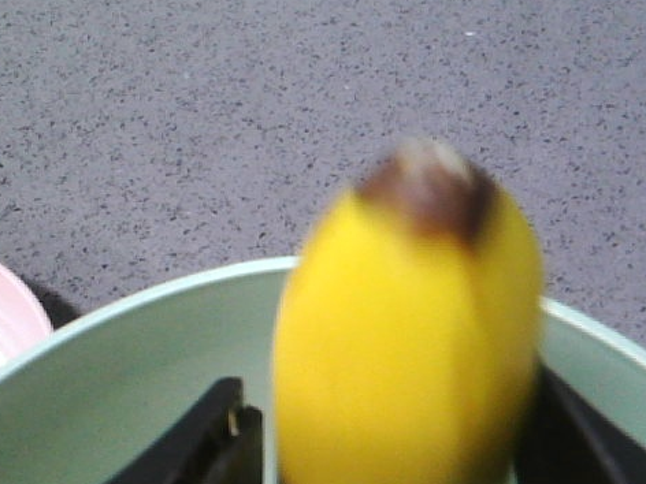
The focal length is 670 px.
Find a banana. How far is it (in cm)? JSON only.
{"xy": [408, 320], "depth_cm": 9.1}
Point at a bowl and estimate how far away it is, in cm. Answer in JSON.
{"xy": [67, 413], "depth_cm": 15.8}
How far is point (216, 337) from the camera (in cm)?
16.9
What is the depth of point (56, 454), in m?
0.160
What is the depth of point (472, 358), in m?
0.093
